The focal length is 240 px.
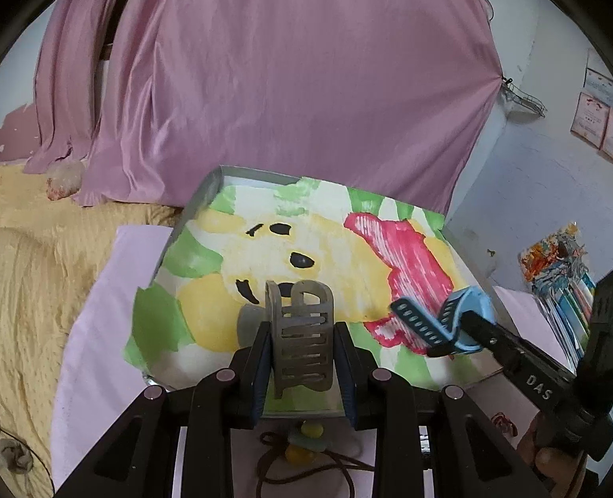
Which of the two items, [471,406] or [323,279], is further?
[323,279]

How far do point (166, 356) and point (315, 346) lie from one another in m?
0.076

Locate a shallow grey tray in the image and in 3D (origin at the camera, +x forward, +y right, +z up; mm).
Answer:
(195, 197), at (203, -100, 48)

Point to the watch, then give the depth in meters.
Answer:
(459, 309), 0.156 meters

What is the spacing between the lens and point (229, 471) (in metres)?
0.038

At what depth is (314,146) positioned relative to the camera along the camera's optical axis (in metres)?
0.847

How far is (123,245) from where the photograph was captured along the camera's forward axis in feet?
0.559

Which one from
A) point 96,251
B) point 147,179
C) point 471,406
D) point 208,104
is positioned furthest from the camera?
point 208,104

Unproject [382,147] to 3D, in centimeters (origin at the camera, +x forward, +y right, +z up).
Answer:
(88.7, 30.4, 41.1)

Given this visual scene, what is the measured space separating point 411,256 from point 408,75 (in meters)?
0.846

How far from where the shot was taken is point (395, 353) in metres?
0.171

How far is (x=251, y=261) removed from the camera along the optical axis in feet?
0.661

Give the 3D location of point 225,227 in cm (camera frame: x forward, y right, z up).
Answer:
(22.2, -7.7, 2.1)

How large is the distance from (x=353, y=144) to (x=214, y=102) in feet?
1.734

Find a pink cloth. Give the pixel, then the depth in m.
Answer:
(96, 308), 0.120 m

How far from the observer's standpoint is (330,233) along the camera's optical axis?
0.270 m

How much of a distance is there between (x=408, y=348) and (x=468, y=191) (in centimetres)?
139.9

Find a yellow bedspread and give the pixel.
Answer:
(24, 276)

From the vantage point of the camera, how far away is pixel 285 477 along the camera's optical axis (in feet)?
0.287

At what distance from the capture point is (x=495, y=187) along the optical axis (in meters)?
1.010

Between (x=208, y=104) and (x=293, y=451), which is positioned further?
(x=208, y=104)
